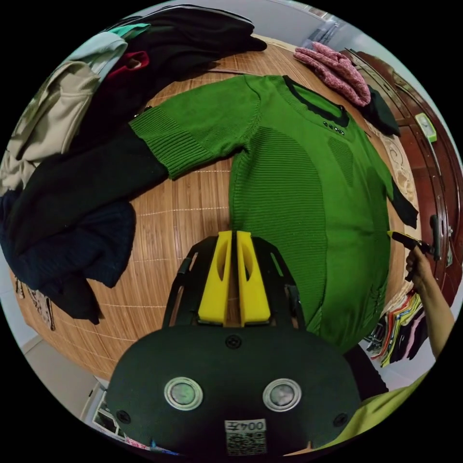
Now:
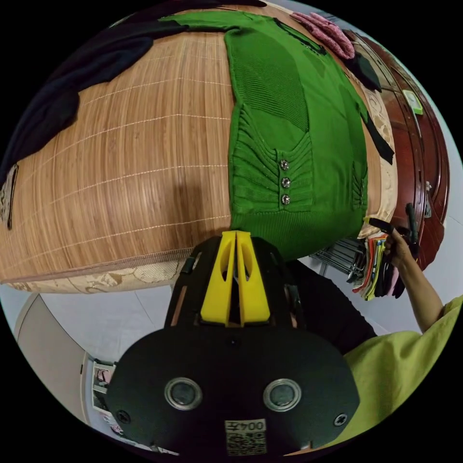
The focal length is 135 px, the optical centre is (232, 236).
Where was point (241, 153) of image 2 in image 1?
hidden
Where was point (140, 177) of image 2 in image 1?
hidden
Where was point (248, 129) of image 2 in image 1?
hidden
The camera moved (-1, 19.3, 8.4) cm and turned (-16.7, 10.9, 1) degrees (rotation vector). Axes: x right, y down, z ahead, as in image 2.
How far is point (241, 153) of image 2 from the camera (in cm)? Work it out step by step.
In image 1: hidden, so can't triangulate
Depth by eye ≈ 15.5 cm
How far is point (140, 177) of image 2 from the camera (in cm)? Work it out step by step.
In image 1: hidden, so can't triangulate
Depth by eye ≈ 12.5 cm
